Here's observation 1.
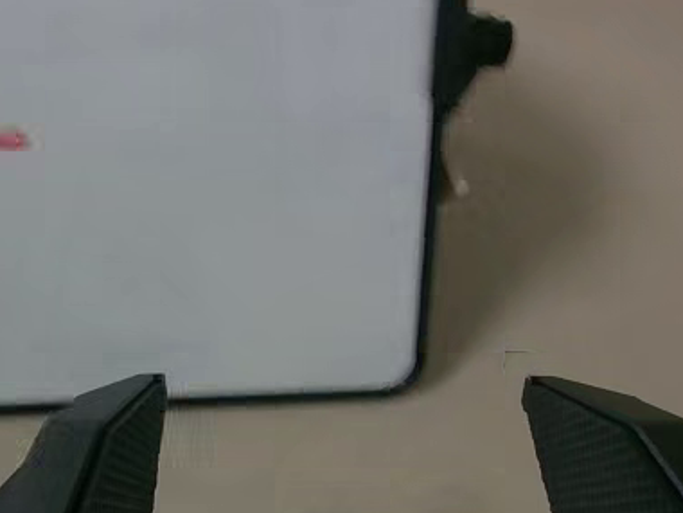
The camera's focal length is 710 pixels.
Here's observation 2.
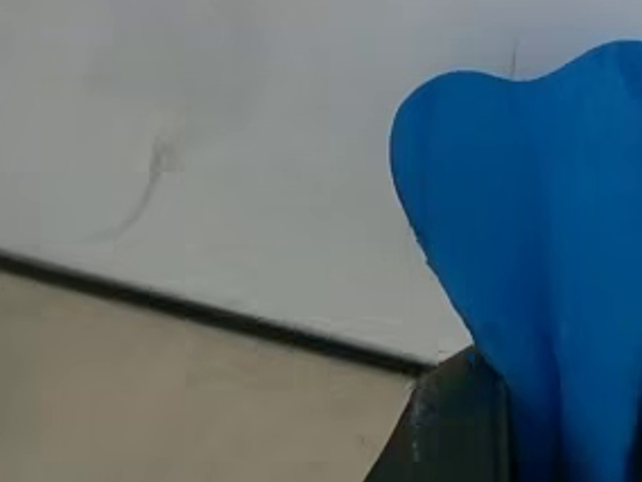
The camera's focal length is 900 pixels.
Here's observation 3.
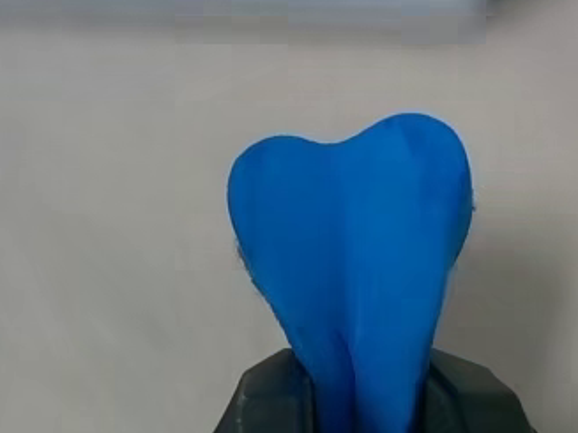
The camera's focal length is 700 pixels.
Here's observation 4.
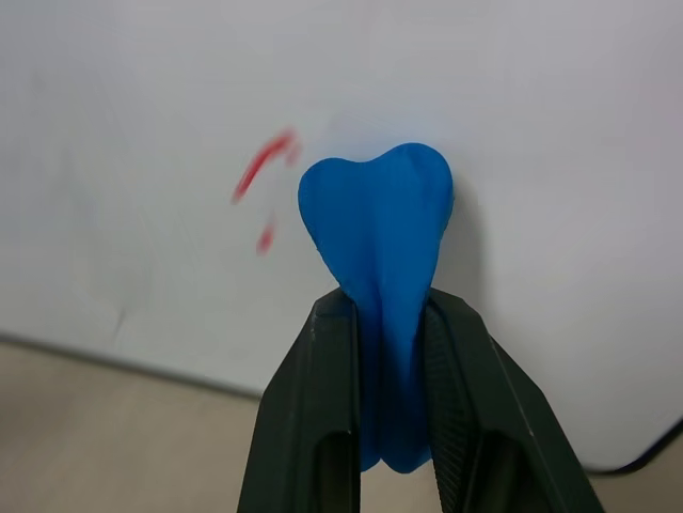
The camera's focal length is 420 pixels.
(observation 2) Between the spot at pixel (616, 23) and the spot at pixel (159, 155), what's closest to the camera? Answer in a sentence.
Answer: Checking the spot at pixel (616, 23) against the spot at pixel (159, 155), the one with less depth is the spot at pixel (616, 23).
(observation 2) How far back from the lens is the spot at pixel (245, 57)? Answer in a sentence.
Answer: In camera coordinates, the spot at pixel (245, 57) has a depth of 11.3 centimetres.
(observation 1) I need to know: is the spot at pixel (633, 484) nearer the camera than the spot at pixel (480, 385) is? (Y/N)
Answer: Y
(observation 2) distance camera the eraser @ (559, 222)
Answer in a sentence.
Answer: Looking through the camera, the eraser @ (559, 222) is about 8.6 centimetres away.
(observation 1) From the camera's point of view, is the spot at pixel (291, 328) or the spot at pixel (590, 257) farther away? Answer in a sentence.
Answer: Of the spot at pixel (590, 257) and the spot at pixel (291, 328), the one farther from the camera is the spot at pixel (590, 257).
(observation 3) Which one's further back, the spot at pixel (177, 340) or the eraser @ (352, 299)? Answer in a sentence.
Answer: Given the spot at pixel (177, 340) and the eraser @ (352, 299), the farther one from the lens is the spot at pixel (177, 340).
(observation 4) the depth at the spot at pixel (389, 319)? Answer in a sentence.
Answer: The spot at pixel (389, 319) appears at a camera distance of 8.4 centimetres.
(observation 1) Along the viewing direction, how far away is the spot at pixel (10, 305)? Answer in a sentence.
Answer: The z-distance from the camera to the spot at pixel (10, 305) is 19.4 centimetres.
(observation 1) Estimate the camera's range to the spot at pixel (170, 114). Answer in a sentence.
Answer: The distance between the camera and the spot at pixel (170, 114) comes out to 18.7 centimetres.
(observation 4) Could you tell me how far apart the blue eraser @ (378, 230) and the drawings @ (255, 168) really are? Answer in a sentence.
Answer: The 3D distance between the blue eraser @ (378, 230) and the drawings @ (255, 168) comes to 3.7 centimetres.
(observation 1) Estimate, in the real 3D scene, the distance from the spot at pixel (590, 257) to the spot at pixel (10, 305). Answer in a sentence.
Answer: A straight line from the spot at pixel (590, 257) to the spot at pixel (10, 305) would be 20.8 centimetres long.
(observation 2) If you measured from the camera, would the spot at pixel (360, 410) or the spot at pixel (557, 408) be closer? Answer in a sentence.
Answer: Of the spot at pixel (360, 410) and the spot at pixel (557, 408), nearest the camera position is the spot at pixel (557, 408).
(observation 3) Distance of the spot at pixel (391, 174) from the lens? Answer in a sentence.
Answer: The spot at pixel (391, 174) is at a depth of 9.2 centimetres.
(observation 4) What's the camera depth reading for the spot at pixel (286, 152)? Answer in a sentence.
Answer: The spot at pixel (286, 152) is at a depth of 10.1 centimetres.
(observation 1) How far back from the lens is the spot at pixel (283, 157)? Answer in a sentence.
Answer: The distance between the lens and the spot at pixel (283, 157) is 19.7 centimetres.
